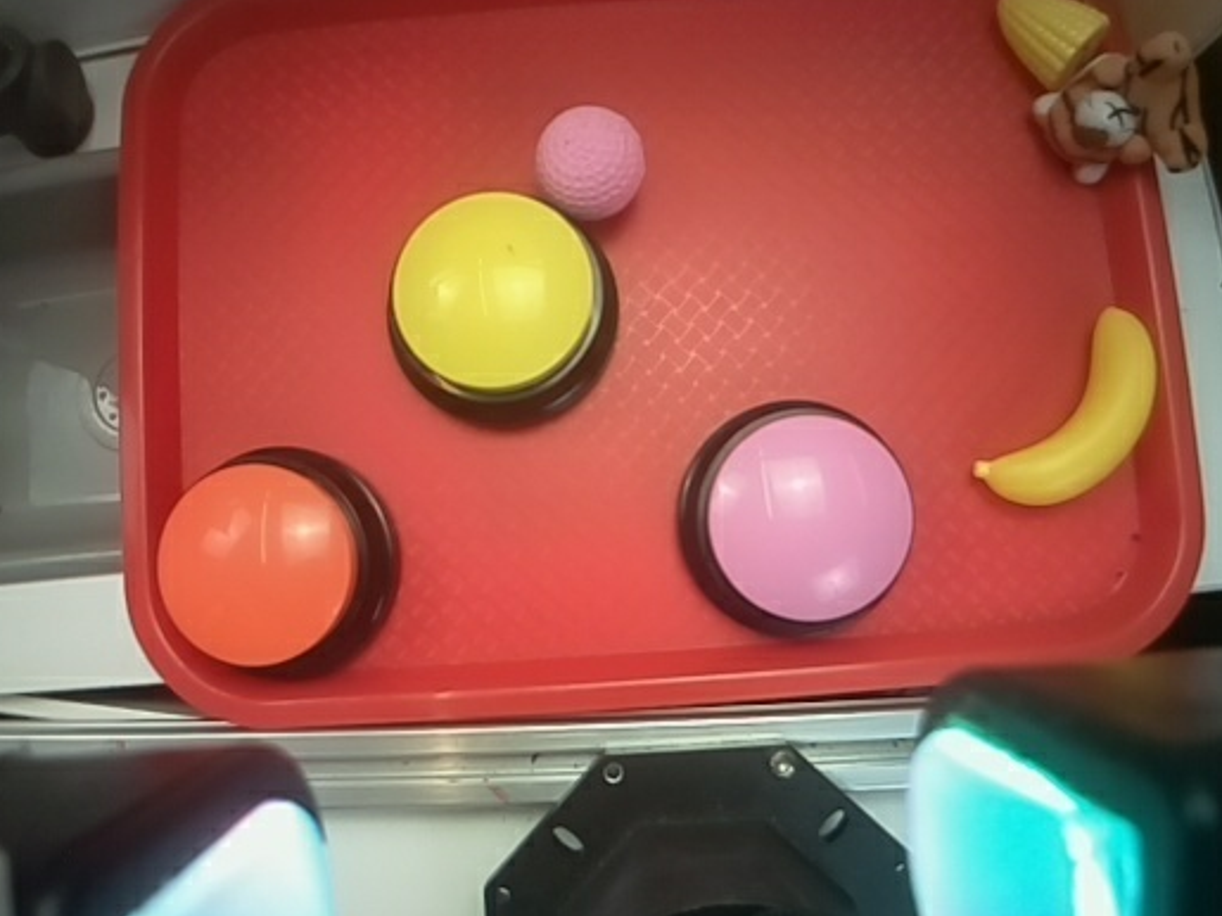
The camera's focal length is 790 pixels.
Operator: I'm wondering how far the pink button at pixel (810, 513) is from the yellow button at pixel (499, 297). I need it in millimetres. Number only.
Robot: 131
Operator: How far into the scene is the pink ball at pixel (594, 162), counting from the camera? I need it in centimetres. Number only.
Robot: 27.9
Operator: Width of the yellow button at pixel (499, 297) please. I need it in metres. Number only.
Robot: 0.073
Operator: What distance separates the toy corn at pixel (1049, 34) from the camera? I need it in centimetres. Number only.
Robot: 29.2
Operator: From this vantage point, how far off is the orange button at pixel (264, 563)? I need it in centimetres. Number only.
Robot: 27.5
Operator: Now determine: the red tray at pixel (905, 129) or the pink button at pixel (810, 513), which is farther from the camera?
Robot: red tray
